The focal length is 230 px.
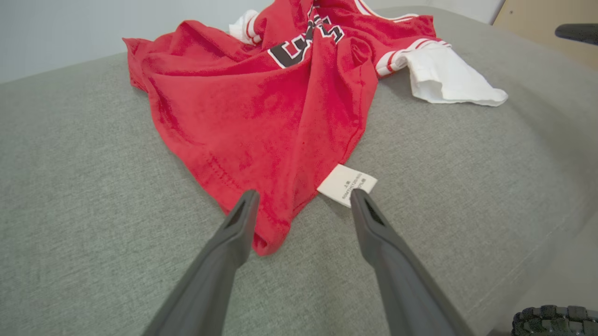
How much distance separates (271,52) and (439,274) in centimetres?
22.4

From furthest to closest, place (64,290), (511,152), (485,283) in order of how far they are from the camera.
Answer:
(511,152), (485,283), (64,290)

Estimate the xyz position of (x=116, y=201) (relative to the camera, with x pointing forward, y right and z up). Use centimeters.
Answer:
(14.3, -11.4, -2.5)

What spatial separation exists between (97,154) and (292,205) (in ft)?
0.492

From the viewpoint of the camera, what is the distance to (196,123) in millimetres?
171

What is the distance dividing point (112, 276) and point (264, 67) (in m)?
0.192

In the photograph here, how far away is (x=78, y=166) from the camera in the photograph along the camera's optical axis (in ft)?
0.524

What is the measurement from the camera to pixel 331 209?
0.150 m

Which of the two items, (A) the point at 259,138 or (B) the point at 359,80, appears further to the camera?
(B) the point at 359,80

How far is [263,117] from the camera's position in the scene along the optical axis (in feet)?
0.610

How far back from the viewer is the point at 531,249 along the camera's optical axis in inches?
5.93

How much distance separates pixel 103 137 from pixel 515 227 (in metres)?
0.317

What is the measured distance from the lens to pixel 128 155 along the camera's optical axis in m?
0.165

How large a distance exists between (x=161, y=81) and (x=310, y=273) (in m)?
0.191

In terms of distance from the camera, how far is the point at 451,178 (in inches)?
6.82

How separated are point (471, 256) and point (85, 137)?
0.965 feet

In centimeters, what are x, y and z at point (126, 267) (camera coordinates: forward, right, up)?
(12.2, -9.3, -5.7)

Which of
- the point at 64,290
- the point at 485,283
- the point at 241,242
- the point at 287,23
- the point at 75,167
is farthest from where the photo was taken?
the point at 287,23

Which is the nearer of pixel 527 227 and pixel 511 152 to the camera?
pixel 527 227

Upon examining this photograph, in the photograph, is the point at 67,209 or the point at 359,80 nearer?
the point at 67,209

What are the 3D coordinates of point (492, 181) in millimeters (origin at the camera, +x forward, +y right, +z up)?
(177, 154, -16)

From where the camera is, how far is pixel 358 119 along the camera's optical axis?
7.36 inches

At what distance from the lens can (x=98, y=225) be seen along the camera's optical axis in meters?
0.133
